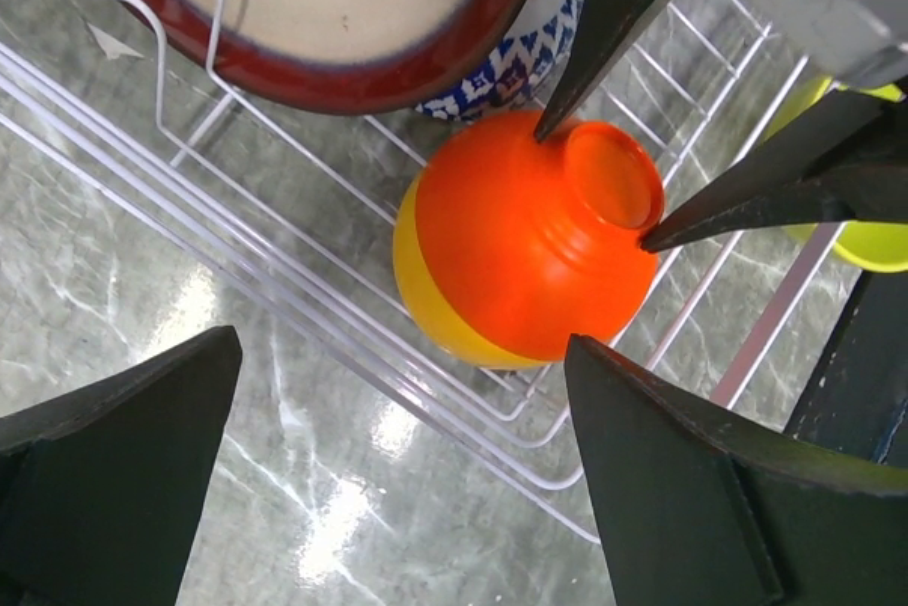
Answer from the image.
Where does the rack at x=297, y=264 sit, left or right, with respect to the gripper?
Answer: left
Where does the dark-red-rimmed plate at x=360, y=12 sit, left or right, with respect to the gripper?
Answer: left
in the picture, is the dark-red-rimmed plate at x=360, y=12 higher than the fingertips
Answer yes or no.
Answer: Yes.
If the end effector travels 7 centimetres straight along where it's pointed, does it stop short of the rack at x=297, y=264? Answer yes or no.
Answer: Yes.
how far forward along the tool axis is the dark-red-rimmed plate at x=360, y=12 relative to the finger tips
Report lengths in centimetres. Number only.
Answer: 12.4
